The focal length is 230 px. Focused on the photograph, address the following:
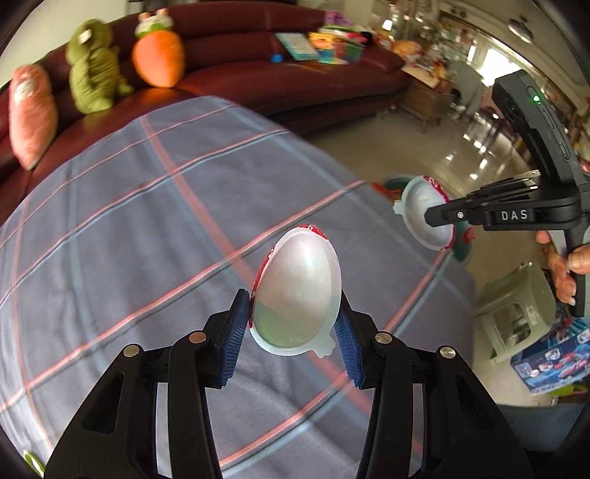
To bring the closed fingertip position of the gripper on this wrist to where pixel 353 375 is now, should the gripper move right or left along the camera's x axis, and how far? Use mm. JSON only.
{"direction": "right", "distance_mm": 23}

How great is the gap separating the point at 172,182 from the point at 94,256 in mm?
136

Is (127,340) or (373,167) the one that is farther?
(373,167)

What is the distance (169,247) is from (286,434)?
199 millimetres

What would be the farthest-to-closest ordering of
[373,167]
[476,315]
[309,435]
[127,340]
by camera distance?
[373,167]
[476,315]
[127,340]
[309,435]

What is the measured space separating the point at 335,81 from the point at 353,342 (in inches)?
48.58

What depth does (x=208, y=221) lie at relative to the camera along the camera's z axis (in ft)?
0.747

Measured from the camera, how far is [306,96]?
859 millimetres

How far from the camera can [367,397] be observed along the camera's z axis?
5.69 inches

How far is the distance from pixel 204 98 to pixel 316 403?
0.574 m

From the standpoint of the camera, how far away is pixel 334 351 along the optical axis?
167 millimetres

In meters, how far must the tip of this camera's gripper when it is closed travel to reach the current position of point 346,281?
0.092

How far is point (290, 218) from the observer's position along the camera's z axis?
241 mm

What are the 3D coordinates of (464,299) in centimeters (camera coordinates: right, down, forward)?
(20.6, 6.9, 20.3)

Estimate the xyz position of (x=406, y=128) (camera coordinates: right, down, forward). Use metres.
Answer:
(1.020, -0.994, 1.629)

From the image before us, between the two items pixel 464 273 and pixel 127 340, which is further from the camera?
pixel 464 273

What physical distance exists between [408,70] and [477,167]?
1130 mm

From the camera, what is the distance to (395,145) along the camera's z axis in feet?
4.507

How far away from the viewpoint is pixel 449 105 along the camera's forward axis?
1650 mm

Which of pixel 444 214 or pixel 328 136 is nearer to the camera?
pixel 444 214

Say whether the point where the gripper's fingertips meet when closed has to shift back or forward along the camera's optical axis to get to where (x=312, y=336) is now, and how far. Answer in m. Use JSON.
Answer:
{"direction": "back", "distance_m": 0.037}

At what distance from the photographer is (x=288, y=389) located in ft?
0.480

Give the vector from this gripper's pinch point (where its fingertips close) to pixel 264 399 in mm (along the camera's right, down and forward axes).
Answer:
(-19, 84, 9)

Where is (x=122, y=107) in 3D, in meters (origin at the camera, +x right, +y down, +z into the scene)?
(-0.634, -0.507, 0.566)

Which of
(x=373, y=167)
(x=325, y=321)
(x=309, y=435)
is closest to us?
(x=325, y=321)

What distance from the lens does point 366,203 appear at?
0.882 feet

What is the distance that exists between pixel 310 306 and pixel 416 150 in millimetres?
1743
